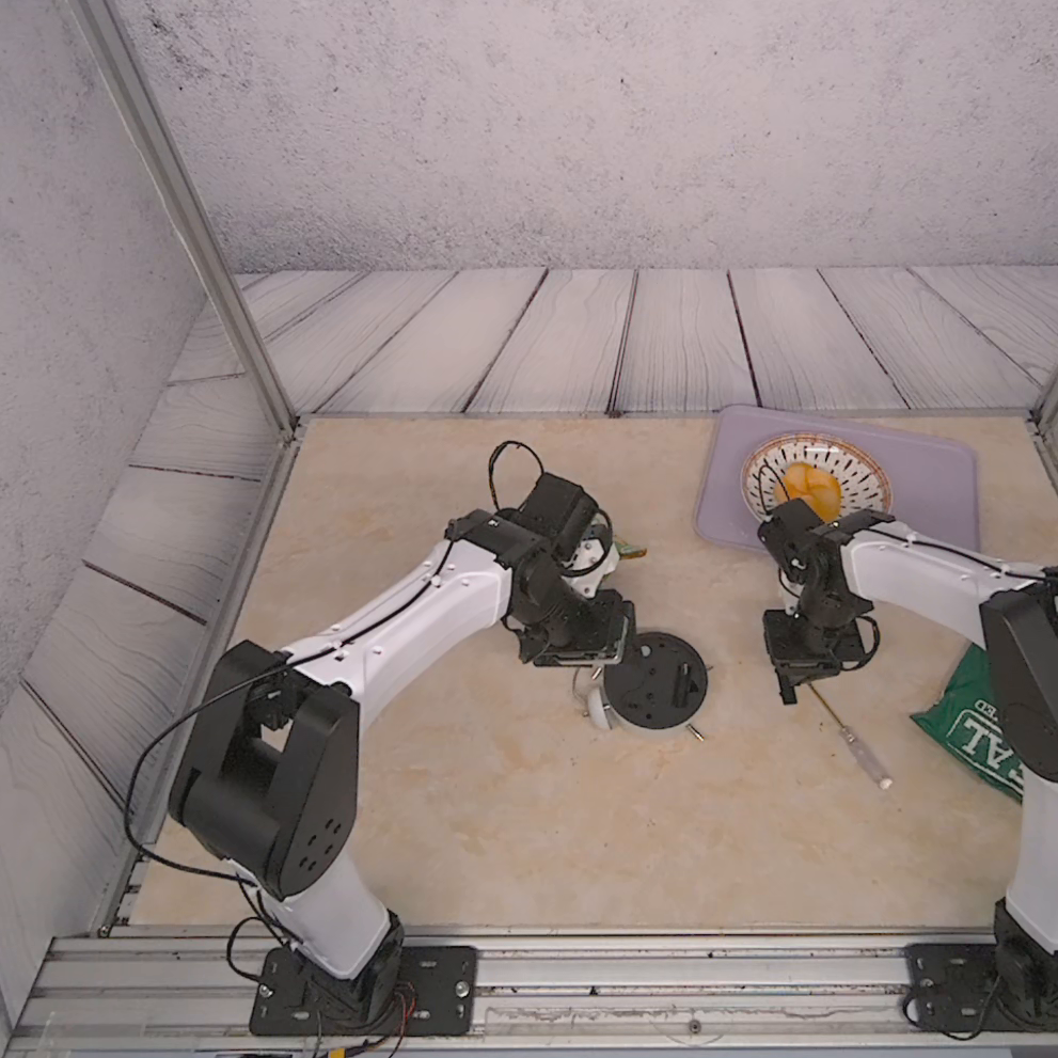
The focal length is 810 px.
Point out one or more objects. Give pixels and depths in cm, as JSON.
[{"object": "aluminium base rail", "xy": [552, 1004], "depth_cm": 74.5}]
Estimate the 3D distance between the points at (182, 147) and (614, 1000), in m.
1.033
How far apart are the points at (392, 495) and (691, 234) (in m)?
0.554
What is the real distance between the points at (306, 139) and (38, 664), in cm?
62.4
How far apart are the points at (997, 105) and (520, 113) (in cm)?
54.5
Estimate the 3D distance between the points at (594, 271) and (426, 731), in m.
0.617
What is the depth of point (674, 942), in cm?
78.0
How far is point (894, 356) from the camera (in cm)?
119.2
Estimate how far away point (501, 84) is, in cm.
90.3
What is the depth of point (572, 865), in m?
0.825
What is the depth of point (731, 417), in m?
1.238
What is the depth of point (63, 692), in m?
0.781
